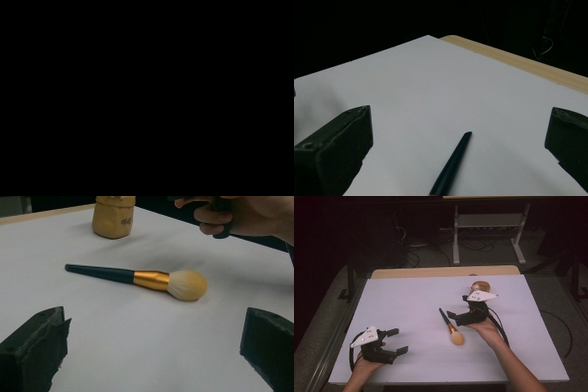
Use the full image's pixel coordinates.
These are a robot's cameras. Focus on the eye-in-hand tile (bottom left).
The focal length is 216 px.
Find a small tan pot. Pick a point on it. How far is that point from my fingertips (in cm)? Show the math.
Where the fingertips would meet: at (153, 318), depth ≈ 11.4 cm
Small tan pot: at (113, 214), depth ≈ 39.1 cm
Ahead = object depth − fingertip depth = 39.1 − 11.4 = 27.7 cm
Right of the fingertips ≈ -4.9 cm
Down from the fingertips ≈ -17.1 cm
Straight-line distance = √(ahead² + right² + down²) = √(27.7² + (-4.9)² + (-17.1)²) = 32.9 cm
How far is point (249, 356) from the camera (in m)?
0.09
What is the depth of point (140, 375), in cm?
18.8
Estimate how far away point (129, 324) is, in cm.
23.6
